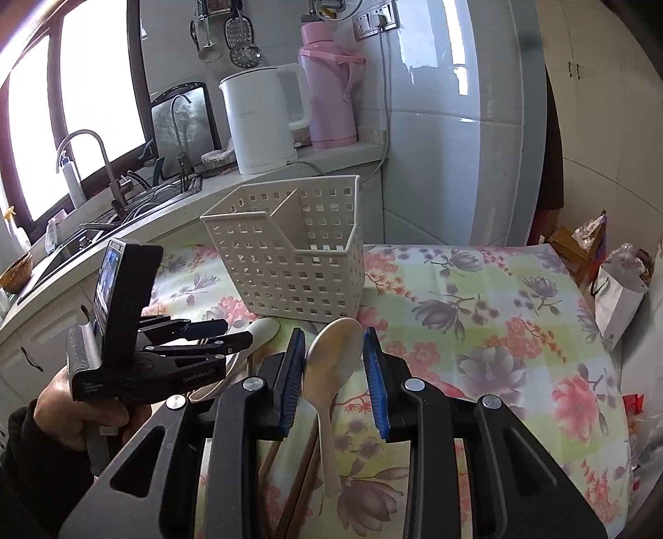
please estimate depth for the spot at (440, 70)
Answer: 346 mm
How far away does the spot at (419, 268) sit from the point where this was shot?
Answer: 349 mm
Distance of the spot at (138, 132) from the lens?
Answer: 766 mm
